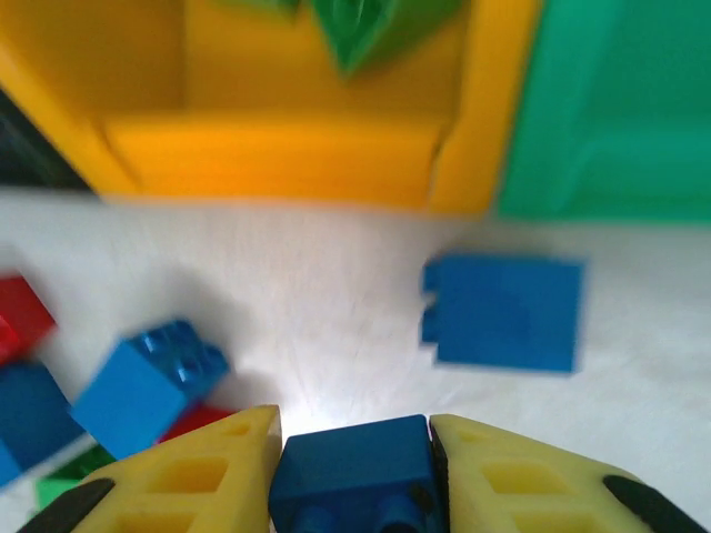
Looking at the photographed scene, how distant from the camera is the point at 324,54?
0.148 m

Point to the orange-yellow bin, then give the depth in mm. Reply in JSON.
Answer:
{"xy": [268, 161], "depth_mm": 119}

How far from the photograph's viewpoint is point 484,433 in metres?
0.077

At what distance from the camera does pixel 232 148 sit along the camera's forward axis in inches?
4.63

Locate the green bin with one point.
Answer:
(611, 111)

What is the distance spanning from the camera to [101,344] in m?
0.187

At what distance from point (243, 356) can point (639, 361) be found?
14.1 cm

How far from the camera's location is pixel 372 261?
0.158 m

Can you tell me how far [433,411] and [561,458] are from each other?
95mm

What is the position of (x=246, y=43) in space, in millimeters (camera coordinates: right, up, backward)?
(-37, 79, -153)

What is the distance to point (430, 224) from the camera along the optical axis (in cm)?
15.3

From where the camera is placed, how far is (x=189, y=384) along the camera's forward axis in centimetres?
14.9

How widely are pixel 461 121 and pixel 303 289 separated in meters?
0.091

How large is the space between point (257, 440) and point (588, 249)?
0.400 ft

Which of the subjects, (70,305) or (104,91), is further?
(70,305)

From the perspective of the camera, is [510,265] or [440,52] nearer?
[510,265]

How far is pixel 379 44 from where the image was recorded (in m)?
0.132

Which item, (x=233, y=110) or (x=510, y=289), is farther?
(x=233, y=110)

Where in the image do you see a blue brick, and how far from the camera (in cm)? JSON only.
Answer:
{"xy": [350, 479], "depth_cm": 7.3}

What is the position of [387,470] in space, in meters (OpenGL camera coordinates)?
(0.006, -0.034, -0.074)
